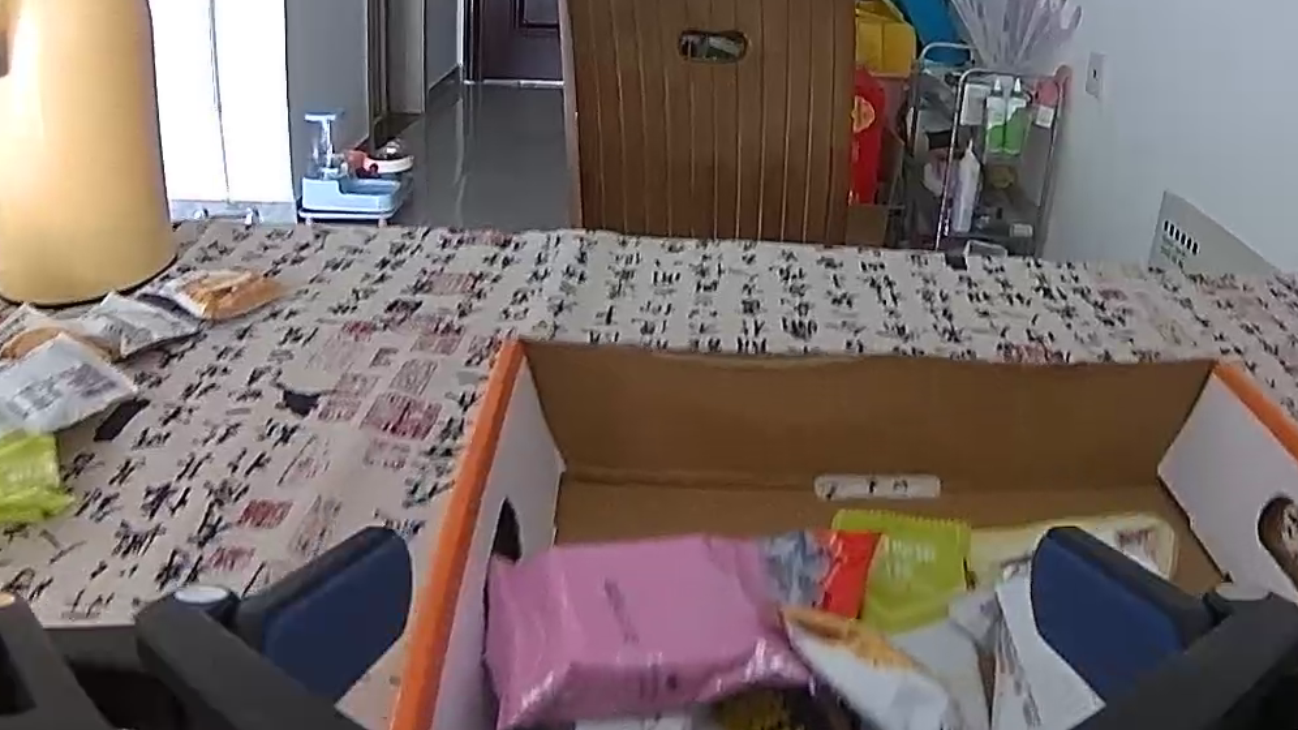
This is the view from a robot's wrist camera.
Which arrow key, right or left, moves a cursor on this image from the yellow thermos jug toward the pink packet near (658, 627)?
a: right
b: left
a
In this photo, which edge of the yellow thermos jug faces toward the pink packet near (658, 627): left or right?
a: left
b: right
b
If the arm drove the camera straight at either of the yellow thermos jug or the pink packet near (658, 627) at the same speed, which would leave more time to stop before impact?
a: the yellow thermos jug
b: the pink packet
a
Ranked by vertical place in the image, with rank 1 nearest the top edge, which of the yellow thermos jug or the pink packet near (658, 627) has the lower-numbered rank?
a: the yellow thermos jug
b: the pink packet
a
If the camera faces along -z, as in OpenGL, which would have the larger z coordinate, the yellow thermos jug or the pink packet near (658, 627)?
a: the yellow thermos jug
b: the pink packet
b
